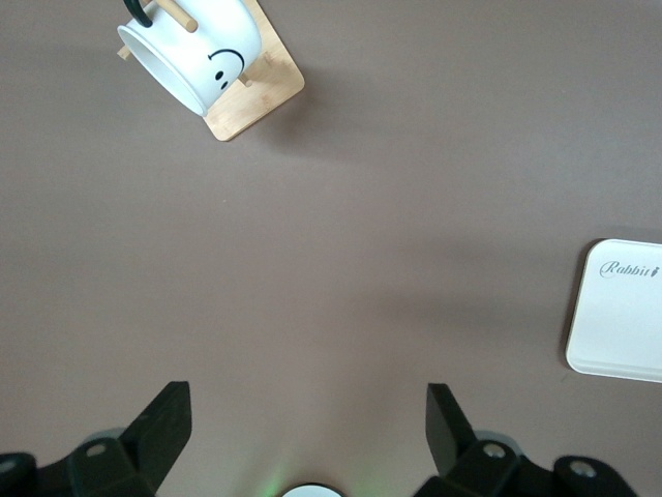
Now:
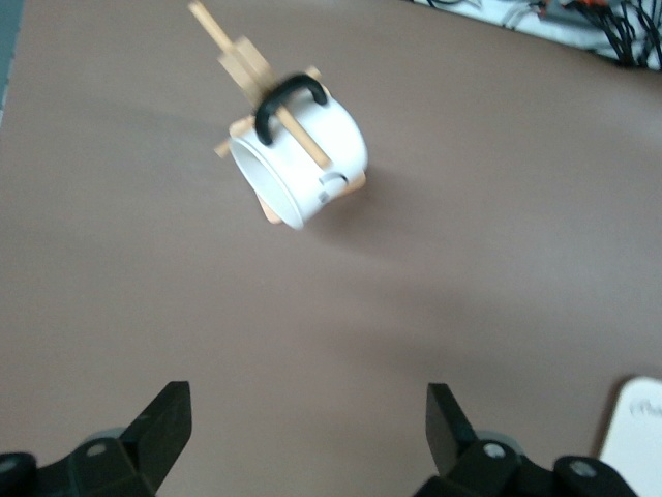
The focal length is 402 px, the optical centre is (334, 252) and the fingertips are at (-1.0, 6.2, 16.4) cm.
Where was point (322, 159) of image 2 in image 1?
[187, 22]
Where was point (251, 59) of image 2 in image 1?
out of view
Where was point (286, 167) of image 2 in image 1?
[170, 47]
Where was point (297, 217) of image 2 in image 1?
[201, 107]
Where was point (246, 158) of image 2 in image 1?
[144, 53]
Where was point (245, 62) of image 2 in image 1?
out of view
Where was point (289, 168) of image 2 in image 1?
[173, 48]
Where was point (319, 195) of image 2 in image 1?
[215, 76]
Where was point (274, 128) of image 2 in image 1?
[152, 9]
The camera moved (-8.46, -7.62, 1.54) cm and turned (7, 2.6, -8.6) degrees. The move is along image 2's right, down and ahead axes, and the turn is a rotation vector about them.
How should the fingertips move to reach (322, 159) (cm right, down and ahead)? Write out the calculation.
Same point in image 1: (187, 22)
Lens distortion: small
Without the rotation = (187, 22) rotated by (-7, -2.6, 8.6) degrees = (207, 61)
Shift in x = 207 − 322 = -115 px
Pixels from centre = 207 − 334 = -127 px
Depth = (focal length × move right − pixels from centre × move ahead) ÷ shift = (402 × (-8.46) − (-127) × 1.54) ÷ (-115) = (-3400.92 − (-195.58)) ÷ (-115) = -3205.34 ÷ (-115) = 27.9 cm
Right of the camera = (x − centre x) × depth ÷ focal length = (322 − 334) × 27.9 ÷ 402 = -0.8 cm
Down from the camera = (y − centre y) × depth ÷ focal length = (159 − 252) × 27.9 ÷ 402 = -6.5 cm
From the fingertips = (right, down, depth) − fingertips = (-0.8, -6.5, 27.9) − (-1.0, 6.2, 16.4) = (0.2, -12.7, 11.5) cm
Would closing now pinch that exact spot? no
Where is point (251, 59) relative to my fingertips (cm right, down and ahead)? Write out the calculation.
Same point in image 1: out of view, so can't triangulate
Depth ≈ 26.9 cm
Right of the camera = (x − centre x) × depth ÷ focal length = (251 − 334) × 26.9 ÷ 402 = -5.6 cm
Down from the camera = (y − centre y) × depth ÷ focal length = (59 − 252) × 26.9 ÷ 402 = -12.9 cm
From the fingertips = (right, down, depth) − fingertips = (-5.6, -12.9, 26.9) − (-1.0, 6.2, 16.4) = (-4.6, -19.1, 10.5) cm
Would closing now pinch that exact spot? no
